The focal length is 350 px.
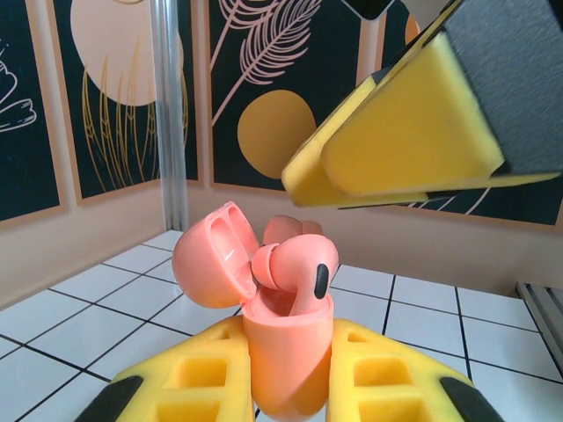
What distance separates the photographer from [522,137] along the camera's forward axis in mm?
78

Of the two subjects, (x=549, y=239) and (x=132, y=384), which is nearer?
(x=132, y=384)

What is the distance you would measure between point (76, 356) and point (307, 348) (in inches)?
16.98

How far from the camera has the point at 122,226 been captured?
0.724 metres

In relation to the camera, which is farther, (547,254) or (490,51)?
(547,254)

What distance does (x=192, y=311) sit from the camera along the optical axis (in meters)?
0.497

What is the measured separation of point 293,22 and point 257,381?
69.3cm

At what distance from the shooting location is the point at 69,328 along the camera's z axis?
17.68 inches

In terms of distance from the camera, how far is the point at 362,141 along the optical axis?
85 mm

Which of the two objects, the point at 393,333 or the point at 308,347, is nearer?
the point at 308,347

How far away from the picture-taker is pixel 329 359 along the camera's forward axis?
0.248 feet

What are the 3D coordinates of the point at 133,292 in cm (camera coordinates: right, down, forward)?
(-22.8, 12.3, 53.8)

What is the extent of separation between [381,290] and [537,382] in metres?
0.229

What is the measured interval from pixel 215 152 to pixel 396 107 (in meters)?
0.731

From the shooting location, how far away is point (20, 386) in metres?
0.358

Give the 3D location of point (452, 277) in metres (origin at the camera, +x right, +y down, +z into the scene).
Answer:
(0.326, 0.122, 0.653)

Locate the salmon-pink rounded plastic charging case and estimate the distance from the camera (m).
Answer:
(286,351), 0.072 m

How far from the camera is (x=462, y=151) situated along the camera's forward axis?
0.076m
